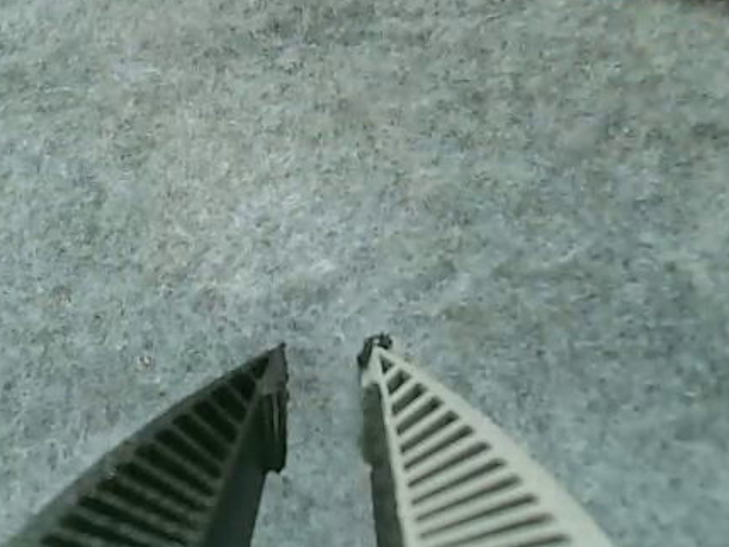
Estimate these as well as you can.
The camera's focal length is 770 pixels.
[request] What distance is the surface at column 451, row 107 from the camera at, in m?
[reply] It's 0.172 m away.
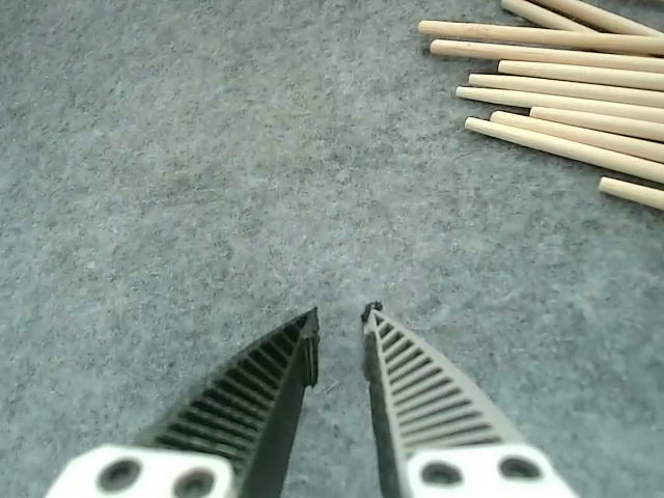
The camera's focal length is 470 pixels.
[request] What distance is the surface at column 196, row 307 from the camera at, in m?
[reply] It's 0.199 m away.
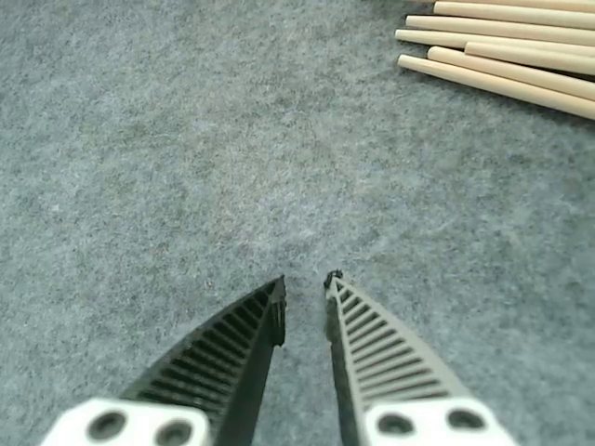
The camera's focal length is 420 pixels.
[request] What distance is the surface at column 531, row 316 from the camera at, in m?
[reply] It's 0.136 m away.
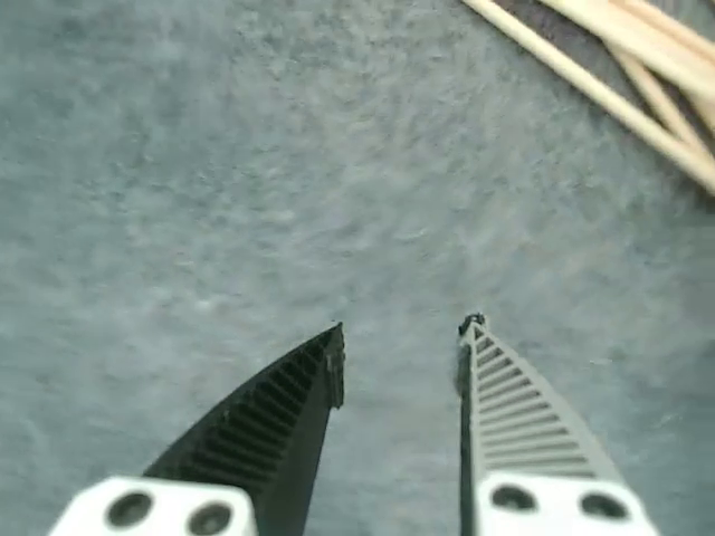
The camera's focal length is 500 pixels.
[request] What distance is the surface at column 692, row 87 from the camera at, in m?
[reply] It's 0.179 m away.
